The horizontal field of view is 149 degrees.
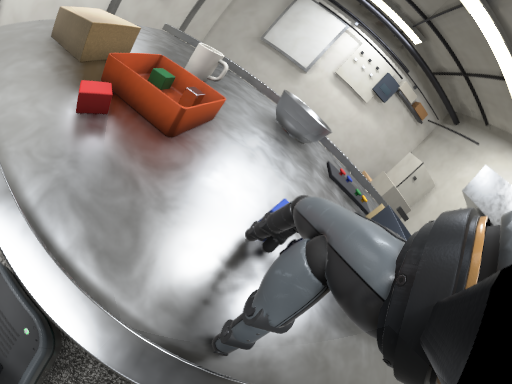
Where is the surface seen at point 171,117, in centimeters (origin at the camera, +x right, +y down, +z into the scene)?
(-10.4, -9.1, 21.5)

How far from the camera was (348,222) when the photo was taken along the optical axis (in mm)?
78

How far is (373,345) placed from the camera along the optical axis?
207mm

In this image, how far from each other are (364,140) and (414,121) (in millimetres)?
1141

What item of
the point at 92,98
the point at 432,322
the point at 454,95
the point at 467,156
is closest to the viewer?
the point at 432,322

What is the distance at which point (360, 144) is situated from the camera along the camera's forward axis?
3.224 metres

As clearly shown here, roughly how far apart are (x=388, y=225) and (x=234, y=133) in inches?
13.16

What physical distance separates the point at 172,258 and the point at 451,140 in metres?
3.955

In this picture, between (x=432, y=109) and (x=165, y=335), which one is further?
(x=432, y=109)

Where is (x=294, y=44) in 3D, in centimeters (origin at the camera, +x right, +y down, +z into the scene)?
(63.2, -242.2, 256.2)

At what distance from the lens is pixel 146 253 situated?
0.132 meters

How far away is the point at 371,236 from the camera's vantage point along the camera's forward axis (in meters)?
0.064

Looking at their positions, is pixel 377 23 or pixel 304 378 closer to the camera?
pixel 304 378

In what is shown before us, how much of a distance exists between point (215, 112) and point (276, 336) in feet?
1.096

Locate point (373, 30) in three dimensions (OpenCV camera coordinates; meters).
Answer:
(1.992, -2.738, 2.108)

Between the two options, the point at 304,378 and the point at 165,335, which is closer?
the point at 165,335

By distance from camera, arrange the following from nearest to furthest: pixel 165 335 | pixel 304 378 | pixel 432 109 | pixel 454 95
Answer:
pixel 165 335 → pixel 304 378 → pixel 454 95 → pixel 432 109

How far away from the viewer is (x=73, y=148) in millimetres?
131

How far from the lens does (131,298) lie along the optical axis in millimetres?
102

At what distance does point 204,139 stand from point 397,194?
1.792 m

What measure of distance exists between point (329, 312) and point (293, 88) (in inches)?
137.36

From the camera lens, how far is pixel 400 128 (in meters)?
2.836

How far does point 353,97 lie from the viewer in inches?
112.14
